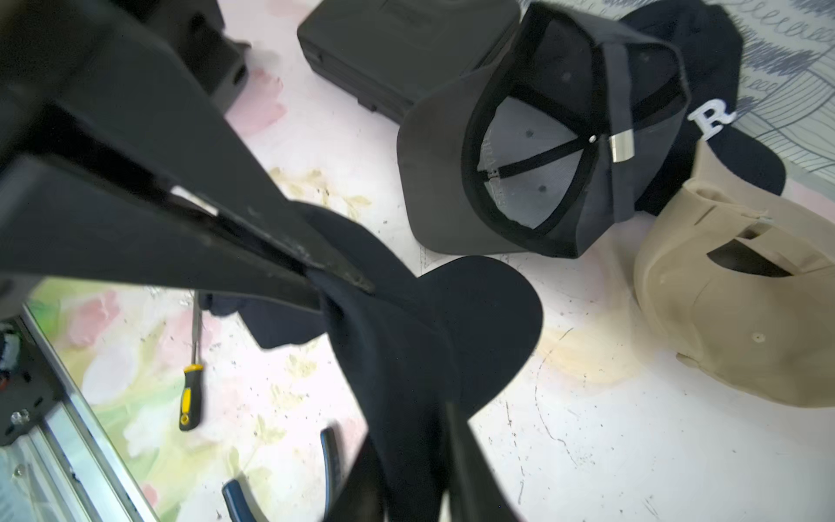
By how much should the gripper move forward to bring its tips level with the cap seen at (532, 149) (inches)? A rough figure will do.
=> 12 in
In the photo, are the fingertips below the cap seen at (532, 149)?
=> yes
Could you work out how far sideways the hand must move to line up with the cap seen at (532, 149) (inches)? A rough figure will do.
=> 6 in right
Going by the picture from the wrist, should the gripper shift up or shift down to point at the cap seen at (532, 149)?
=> up
